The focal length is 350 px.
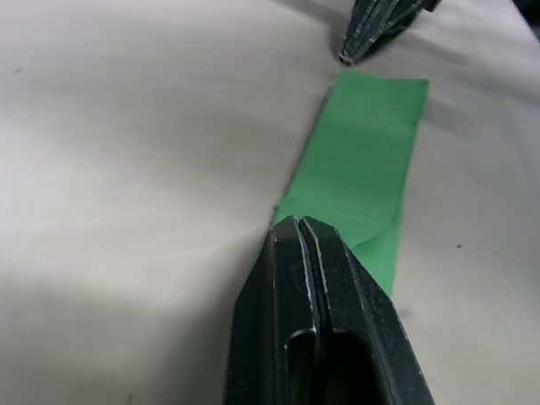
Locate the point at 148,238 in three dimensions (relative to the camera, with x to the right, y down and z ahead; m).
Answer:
(-0.032, 0.010, 0.093)

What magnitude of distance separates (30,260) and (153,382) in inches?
1.70

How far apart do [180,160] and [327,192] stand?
0.154 feet

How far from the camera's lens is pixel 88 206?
96 mm

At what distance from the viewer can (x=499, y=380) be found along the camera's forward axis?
0.085 metres

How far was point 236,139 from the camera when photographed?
0.389 ft

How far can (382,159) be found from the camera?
4.82 inches

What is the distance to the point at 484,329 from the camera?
0.092 m

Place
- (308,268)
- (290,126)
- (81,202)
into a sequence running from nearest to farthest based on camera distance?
(308,268) → (81,202) → (290,126)

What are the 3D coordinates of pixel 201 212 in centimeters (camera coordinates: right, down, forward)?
(-1.9, 0.3, 10.0)

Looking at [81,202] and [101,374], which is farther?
[81,202]

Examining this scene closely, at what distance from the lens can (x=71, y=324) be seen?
7.8cm

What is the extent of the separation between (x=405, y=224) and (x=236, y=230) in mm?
51

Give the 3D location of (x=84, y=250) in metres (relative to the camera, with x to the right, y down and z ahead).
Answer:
(-0.047, 0.012, 0.089)

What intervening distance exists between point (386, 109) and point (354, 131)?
0.070 feet

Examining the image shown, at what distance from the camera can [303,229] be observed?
0.262ft

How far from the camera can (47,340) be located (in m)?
0.076

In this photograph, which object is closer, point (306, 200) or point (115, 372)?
point (115, 372)

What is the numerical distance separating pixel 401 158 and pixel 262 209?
0.056 metres

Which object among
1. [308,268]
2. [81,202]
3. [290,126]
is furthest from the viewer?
[290,126]

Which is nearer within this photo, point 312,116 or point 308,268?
point 308,268

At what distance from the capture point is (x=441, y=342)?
0.290 ft

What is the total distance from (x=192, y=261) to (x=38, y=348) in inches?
1.49
